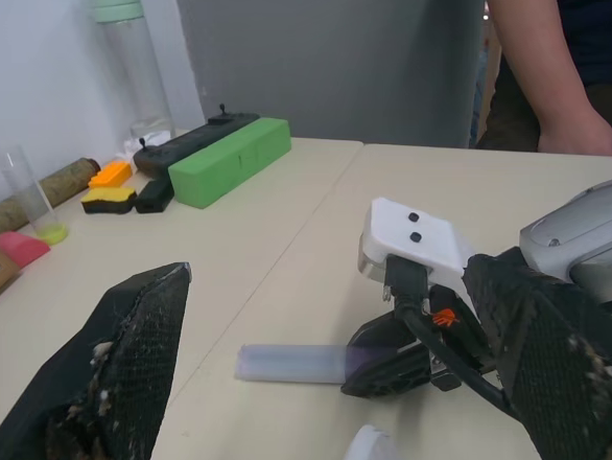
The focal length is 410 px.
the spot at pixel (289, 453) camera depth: 245mm.
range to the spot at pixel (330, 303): 352mm.
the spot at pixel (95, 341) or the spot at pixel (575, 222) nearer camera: The spot at pixel (95, 341).
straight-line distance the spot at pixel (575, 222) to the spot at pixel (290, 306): 225mm.
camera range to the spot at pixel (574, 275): 181mm.
